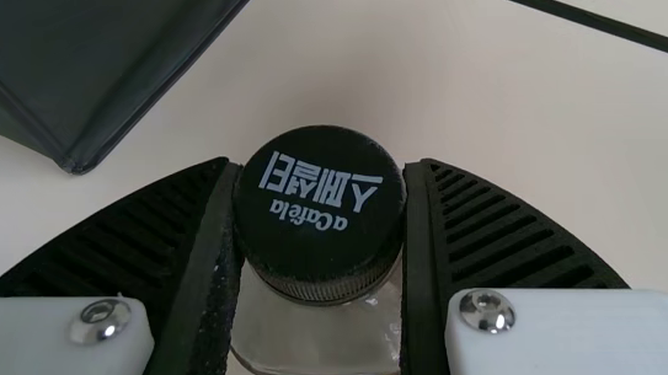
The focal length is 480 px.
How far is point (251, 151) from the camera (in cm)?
30.9
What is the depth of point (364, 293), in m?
0.109
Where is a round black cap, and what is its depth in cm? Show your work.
Pixel: (321, 196)
Edge pixels: (311, 303), (326, 125)
Size in pixels = sqrt((326 - 311)**2 + (303 - 125)**2) = 179 px
True size ~ 4.2 cm
Depth = focal length * true size / size in pixels = 480 * 4.2 / 179 = 11.3 cm
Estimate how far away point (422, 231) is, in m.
0.098
